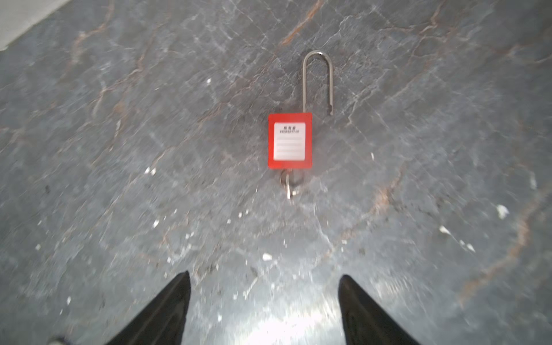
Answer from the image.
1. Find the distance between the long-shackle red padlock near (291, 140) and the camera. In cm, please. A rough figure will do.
I'd say 17 centimetres.
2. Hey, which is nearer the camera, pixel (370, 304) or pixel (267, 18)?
That would be pixel (370, 304).
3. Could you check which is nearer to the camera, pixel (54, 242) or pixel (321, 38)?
The nearer one is pixel (321, 38).
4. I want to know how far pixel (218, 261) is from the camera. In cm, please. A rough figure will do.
Looks like 20 centimetres.
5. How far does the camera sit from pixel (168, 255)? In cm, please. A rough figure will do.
Depth: 21 centimetres.
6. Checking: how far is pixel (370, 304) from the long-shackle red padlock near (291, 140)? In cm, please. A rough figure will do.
Around 12 centimetres.
